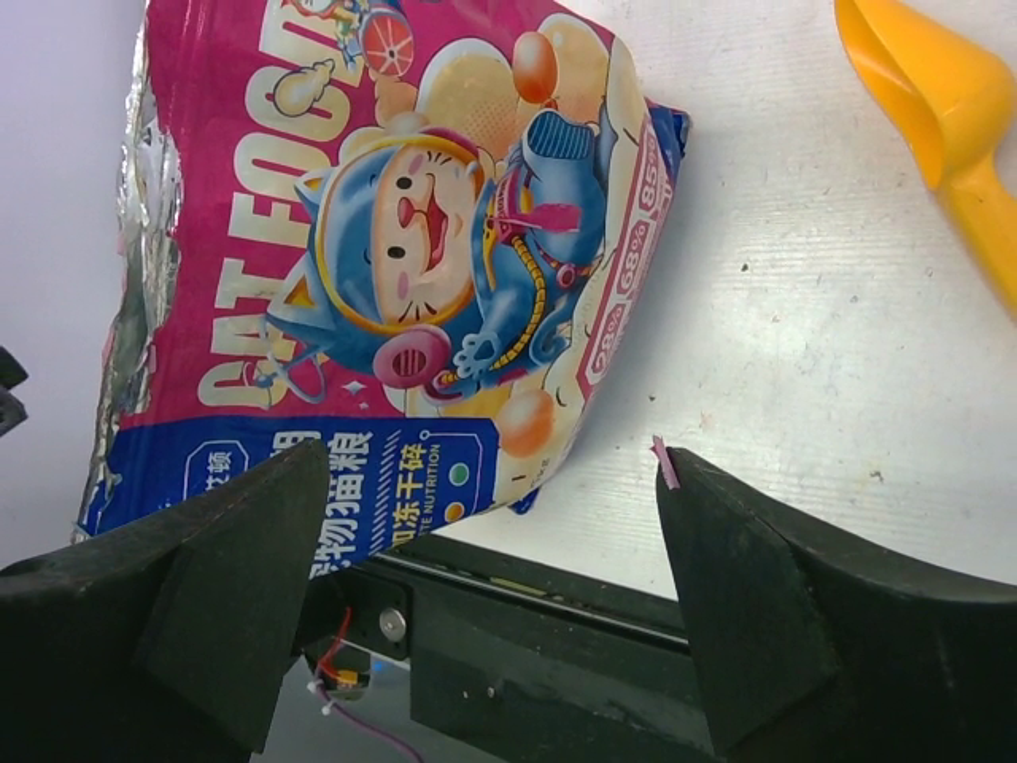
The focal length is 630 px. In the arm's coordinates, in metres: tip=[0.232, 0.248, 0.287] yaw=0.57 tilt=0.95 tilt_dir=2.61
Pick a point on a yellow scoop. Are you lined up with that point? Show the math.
Yellow scoop: at (947, 94)
Going straight down, the gripper lands at: (746, 387)
Gap right in the picture ≈ 0.097 m
Gap up in the picture ≈ 0.140 m
Picture right, in the arm's axes = (cos(yaw), sin(yaw)) = (cos(0.57), sin(0.57)) = (0.842, 0.540)
Picture up, in the arm's axes = (-sin(yaw), cos(yaw)) = (-0.540, 0.842)
Move = gap right × picture right + gap up × picture up = 0.097 × (0.842, 0.540) + 0.140 × (-0.540, 0.842) = (0.006, 0.170) m
Goal = tip + move = (0.232, 0.248) + (0.006, 0.170) = (0.238, 0.418) m
Distance to move = √(0.006² + 0.170²) = 0.170 m
Lined up (within 0.02 m)? 0.170 ≥ 0.02, so no
